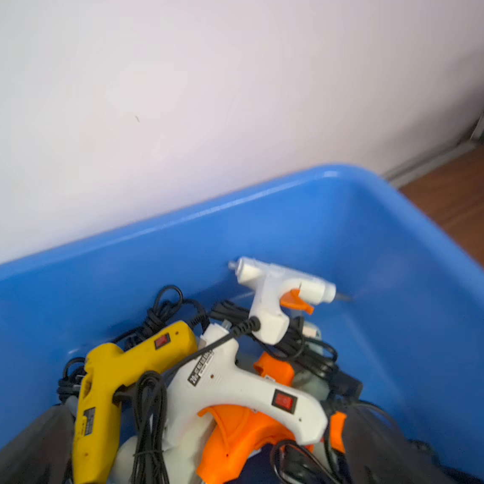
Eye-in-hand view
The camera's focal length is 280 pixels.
### how much do we shift the wrist sideways to center the fingers on the orange trigger @ (290, 301)
Report lengths in inches. Leave out the unit. Positive means right.
2.8

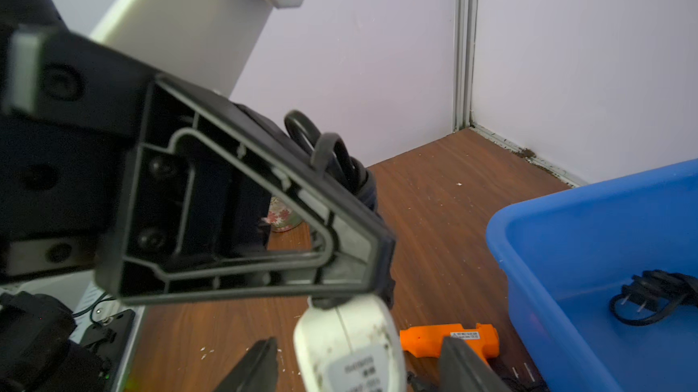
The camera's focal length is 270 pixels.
### how much do we shift the wrist sideways to center the fingers on the bright blue plastic storage box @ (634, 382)
Report lengths in inches. Leave out the unit. Count right as positive.
9.8

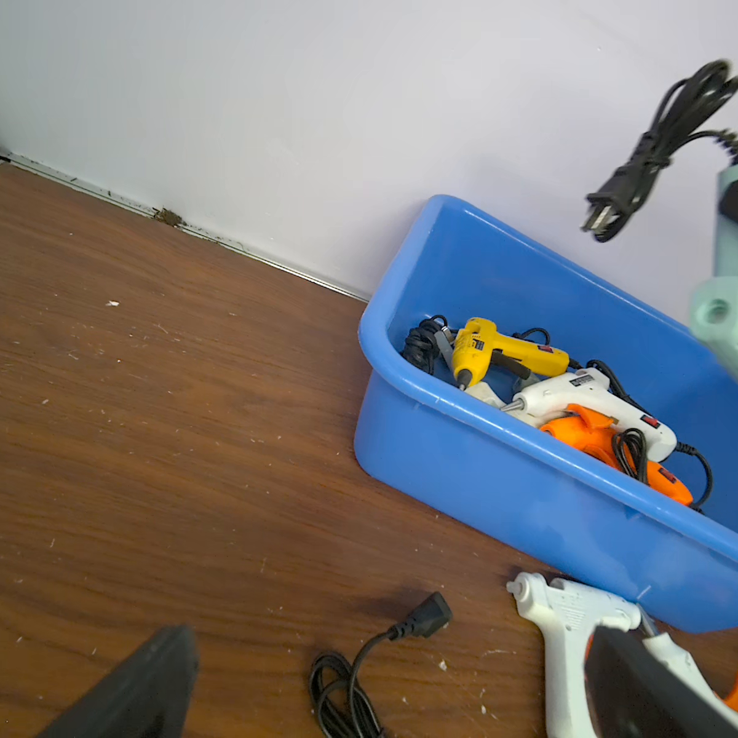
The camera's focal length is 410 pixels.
### how much do we shift the wrist sideways to center the fingers on the yellow glue gun
Report lengths in inches. Leave out the unit. Use signs: + is right.
3.7

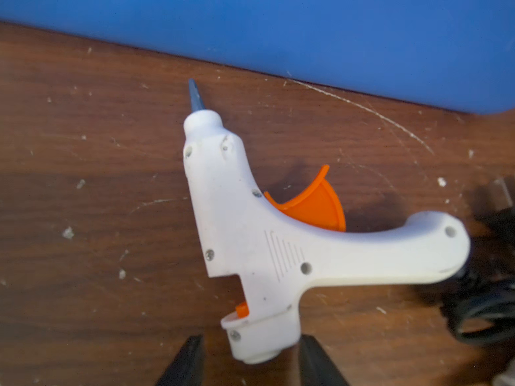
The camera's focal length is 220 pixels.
### how much do we shift the wrist sideways to center the fingers on the metal nozzle @ (195, 95)
Report lengths in inches. Leave out the unit. Use signs: + is right.
-1.1

